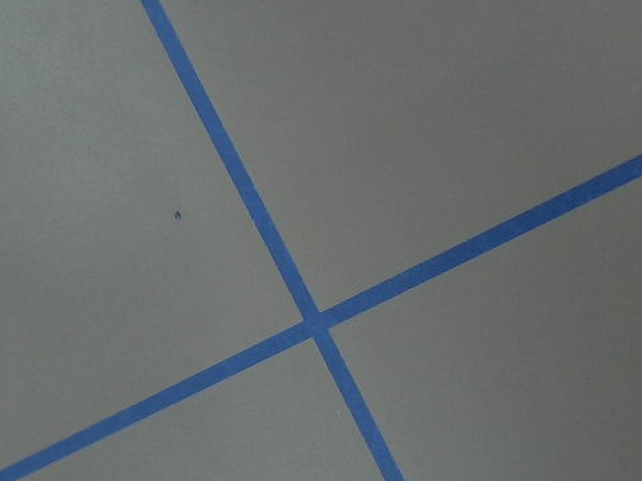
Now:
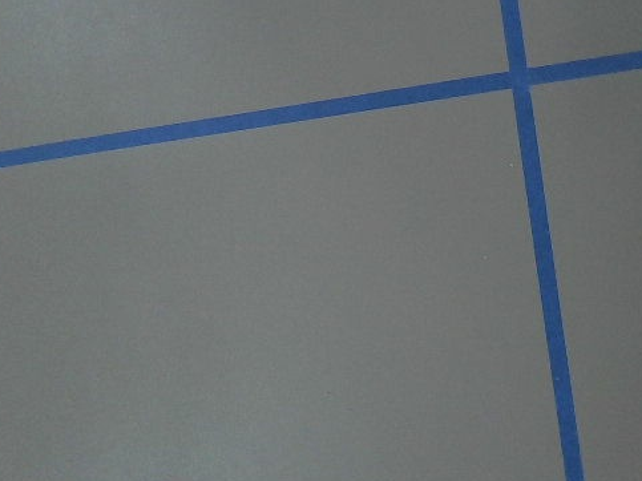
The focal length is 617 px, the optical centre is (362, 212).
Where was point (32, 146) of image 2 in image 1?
out of view
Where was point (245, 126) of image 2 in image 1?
[84, 444]
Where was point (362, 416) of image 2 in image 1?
out of view
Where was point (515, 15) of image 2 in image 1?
[289, 265]
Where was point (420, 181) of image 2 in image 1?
[259, 450]
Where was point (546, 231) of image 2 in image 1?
[395, 466]
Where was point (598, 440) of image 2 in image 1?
out of view
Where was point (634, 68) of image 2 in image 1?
[421, 281]
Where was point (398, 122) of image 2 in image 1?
[219, 401]
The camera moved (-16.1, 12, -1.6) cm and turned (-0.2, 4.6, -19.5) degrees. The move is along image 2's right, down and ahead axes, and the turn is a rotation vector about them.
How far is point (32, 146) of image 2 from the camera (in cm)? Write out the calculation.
Same point in image 1: out of view, so can't triangulate
Depth ≈ 37.8 cm
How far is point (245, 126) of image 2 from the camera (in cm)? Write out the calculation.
Same point in image 1: (84, 444)
Lens distortion: small
Without the rotation = (84, 444) rotated by (0.2, -4.6, 19.5) degrees = (-42, 333)
Disparity in x = -42 − 245 = -287 px
Pixels from centre = -42 − 362 = -404 px
Depth = (focal length × move right − pixels from centre × move ahead) ÷ disparity = (617 × (-16.1) − (-404) × (-1.6)) ÷ (-287) = (-9933.7 − 646.4) ÷ (-287) = -10580.1 ÷ (-287) = 36.9 cm
